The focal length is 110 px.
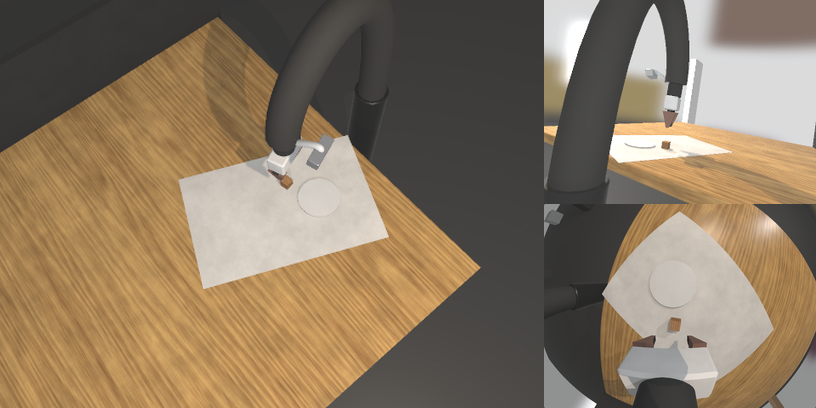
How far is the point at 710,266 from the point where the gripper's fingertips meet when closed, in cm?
16.9

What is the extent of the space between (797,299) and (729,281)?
13.65 inches

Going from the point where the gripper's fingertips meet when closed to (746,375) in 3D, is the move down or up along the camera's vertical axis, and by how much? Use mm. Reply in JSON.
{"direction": "down", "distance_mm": 210}

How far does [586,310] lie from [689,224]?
1.517m

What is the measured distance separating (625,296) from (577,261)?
1548 mm

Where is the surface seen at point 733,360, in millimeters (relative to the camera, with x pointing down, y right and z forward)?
(167, 163, 264)

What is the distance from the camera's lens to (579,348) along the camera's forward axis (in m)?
1.134

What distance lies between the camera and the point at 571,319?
1030 mm

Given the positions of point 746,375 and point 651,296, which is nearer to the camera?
point 651,296

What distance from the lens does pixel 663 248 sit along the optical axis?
0.678 feet

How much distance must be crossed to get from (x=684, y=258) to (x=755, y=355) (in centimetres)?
37.1

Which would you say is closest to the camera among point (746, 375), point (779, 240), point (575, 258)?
point (779, 240)

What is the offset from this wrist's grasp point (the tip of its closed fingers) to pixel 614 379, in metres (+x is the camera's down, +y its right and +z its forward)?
(0.243, -0.250, 0.123)

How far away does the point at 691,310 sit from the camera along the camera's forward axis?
0.233 m

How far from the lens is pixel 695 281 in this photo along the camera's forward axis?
217 millimetres

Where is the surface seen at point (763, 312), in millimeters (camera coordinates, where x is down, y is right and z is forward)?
(19, 236, 234)

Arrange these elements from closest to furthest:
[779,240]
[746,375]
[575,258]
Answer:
[779,240] → [746,375] → [575,258]

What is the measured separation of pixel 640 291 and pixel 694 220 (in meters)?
0.213

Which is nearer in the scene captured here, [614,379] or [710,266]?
[710,266]

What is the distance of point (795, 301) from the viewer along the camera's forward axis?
0.227 metres

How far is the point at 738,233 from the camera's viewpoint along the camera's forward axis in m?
0.195

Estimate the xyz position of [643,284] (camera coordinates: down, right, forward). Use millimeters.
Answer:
(-48, -81, 222)

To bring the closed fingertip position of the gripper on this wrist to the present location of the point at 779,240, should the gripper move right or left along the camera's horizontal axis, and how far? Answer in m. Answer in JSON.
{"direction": "right", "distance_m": 0.343}

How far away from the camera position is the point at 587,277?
3.002 feet

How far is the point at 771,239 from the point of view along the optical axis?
19.0 centimetres

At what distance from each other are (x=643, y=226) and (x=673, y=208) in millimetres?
87
